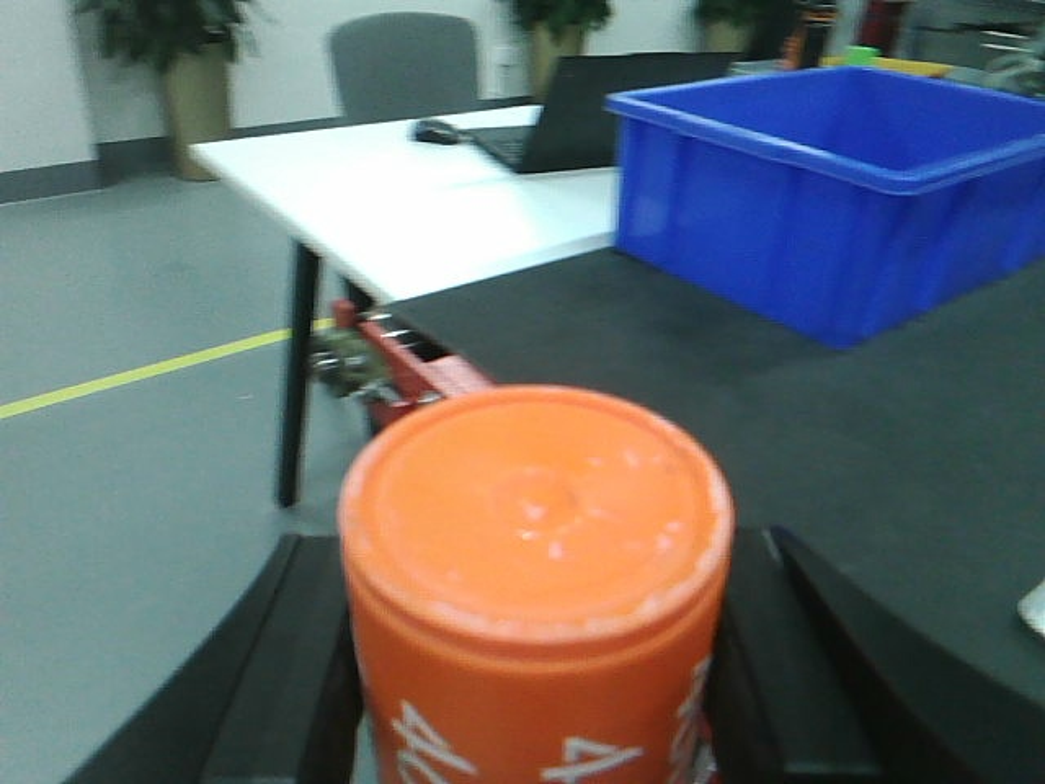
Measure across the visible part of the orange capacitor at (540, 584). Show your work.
True span: about 4.1 cm
Edge pixels: (346, 584), (725, 584)
Apparent span = 725 - 346 = 379 px
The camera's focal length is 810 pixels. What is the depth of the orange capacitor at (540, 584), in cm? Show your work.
Depth = focal length * true span / apparent span = 810 * 4.1 / 379 = 8.8 cm
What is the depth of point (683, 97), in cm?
89.3
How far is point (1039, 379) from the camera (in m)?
0.725
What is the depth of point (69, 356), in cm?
266.2
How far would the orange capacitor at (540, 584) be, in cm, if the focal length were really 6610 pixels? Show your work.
Depth = focal length * true span / apparent span = 6610 * 4.1 / 379 = 71.5 cm
